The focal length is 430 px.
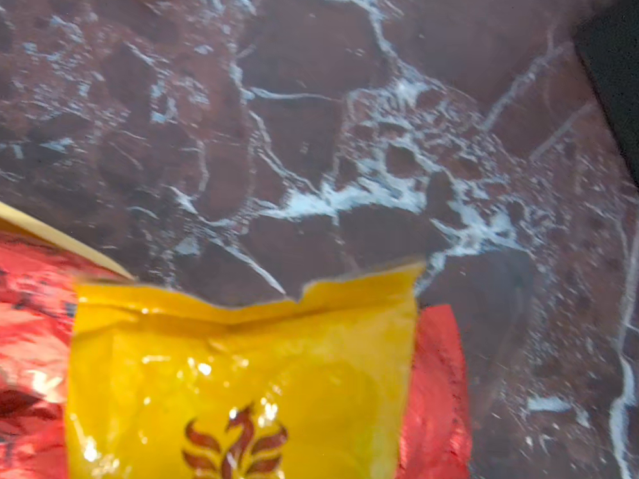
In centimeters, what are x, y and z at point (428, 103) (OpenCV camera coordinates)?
(6.8, -8.3, 32.0)

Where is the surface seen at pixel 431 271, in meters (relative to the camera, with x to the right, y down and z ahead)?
(0.069, 0.021, 0.303)

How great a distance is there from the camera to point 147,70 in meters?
0.255

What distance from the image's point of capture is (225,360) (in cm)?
6.5

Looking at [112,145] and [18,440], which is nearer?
[18,440]

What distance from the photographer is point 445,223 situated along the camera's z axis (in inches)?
12.28

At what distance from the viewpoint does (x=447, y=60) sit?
0.330m

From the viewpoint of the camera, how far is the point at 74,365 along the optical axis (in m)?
0.061

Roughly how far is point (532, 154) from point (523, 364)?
13.6 cm

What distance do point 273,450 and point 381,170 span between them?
9.87 inches

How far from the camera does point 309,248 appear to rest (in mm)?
276

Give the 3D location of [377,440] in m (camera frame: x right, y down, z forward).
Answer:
(0.009, 0.030, 0.069)

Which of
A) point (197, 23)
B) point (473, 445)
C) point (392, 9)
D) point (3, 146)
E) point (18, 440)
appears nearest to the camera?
point (18, 440)

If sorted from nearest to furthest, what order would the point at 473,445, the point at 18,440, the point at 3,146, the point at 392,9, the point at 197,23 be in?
1. the point at 18,440
2. the point at 3,146
3. the point at 197,23
4. the point at 473,445
5. the point at 392,9

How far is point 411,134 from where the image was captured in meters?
0.312

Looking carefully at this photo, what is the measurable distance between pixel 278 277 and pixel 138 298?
7.92 inches

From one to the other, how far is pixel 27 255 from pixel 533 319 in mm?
312

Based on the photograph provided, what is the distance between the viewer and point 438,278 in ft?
0.998

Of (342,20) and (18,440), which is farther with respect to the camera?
(342,20)

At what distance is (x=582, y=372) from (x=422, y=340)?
0.134 m

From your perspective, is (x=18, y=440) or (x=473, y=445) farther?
(x=473, y=445)

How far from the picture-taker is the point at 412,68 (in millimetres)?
320

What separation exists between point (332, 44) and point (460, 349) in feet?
0.648
